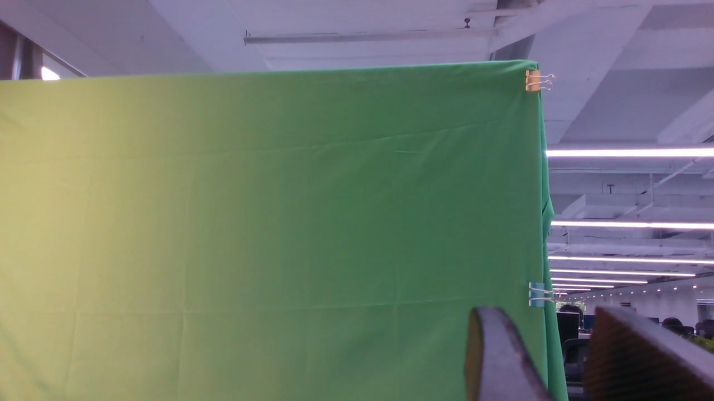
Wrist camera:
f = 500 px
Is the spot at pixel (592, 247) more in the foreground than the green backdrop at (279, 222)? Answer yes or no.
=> No.
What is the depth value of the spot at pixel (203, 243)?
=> 73.0cm.
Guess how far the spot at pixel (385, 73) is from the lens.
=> 73.6cm.
